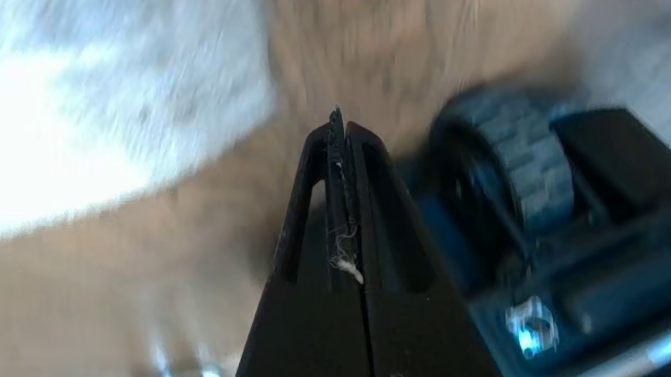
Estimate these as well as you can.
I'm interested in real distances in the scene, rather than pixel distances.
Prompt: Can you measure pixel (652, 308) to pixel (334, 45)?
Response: Roughly 293 mm in a straight line.

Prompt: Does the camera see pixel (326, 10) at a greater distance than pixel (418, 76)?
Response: no

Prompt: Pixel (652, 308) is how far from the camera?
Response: 371 mm from the camera.

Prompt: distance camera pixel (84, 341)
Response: The depth is 665 mm.

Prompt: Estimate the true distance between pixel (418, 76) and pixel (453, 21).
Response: Around 61 mm.

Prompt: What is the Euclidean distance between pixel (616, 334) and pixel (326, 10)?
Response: approx 300 mm

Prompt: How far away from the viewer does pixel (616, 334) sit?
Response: I'd estimate 366 mm.

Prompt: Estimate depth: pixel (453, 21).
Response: The depth is 399 mm.

